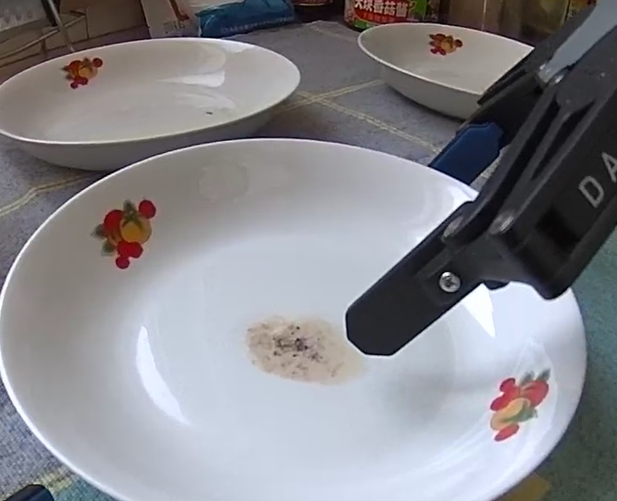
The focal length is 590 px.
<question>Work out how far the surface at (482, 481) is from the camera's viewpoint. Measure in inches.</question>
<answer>Roughly 4.8 inches</answer>
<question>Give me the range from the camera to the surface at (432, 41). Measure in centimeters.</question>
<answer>Roughly 46.8 centimeters</answer>
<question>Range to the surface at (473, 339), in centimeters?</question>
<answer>Roughly 18.8 centimeters</answer>
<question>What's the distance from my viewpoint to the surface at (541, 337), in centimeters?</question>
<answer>Roughly 16.2 centimeters</answer>
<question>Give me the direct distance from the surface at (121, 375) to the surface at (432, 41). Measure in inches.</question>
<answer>Roughly 16.0 inches</answer>
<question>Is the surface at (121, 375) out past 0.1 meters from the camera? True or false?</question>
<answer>True</answer>
